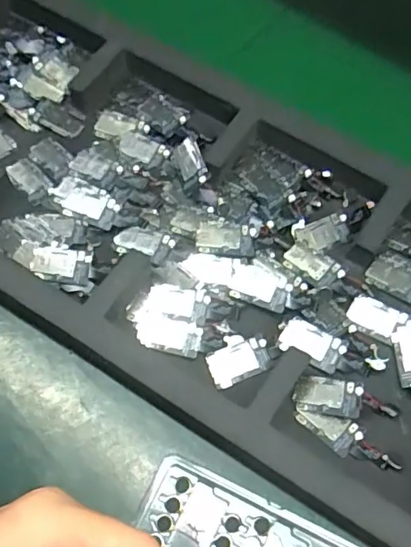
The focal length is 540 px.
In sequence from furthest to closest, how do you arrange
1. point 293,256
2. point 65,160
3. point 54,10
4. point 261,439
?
point 54,10 → point 65,160 → point 293,256 → point 261,439

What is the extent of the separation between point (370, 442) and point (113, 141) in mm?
271

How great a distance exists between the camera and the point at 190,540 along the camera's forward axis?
0.29 metres

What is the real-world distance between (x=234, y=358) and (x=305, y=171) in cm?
14.7

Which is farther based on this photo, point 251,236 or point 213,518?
point 251,236

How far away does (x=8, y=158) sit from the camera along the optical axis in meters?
0.40

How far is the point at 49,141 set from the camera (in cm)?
40.6

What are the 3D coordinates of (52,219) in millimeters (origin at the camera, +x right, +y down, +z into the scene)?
(-104, -34, 370)

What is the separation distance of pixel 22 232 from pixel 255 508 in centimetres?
23.1

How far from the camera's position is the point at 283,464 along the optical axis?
0.29 meters

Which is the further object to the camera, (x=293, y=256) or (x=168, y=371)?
(x=293, y=256)

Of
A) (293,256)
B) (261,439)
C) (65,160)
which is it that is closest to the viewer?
(261,439)

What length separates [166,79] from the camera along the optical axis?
1.372ft

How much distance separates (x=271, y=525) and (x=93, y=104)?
31.7 cm

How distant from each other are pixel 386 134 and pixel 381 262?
181 mm

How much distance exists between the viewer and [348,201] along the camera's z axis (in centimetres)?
38.8

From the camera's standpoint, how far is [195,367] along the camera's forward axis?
322 mm

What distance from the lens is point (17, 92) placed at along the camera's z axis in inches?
16.23

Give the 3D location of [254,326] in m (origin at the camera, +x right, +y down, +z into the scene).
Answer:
(0.031, 0.035, 0.338)

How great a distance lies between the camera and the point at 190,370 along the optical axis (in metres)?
0.32

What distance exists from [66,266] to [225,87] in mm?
176

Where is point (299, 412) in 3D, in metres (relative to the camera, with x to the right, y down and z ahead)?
(0.056, 0.085, 0.317)

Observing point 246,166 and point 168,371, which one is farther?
point 246,166
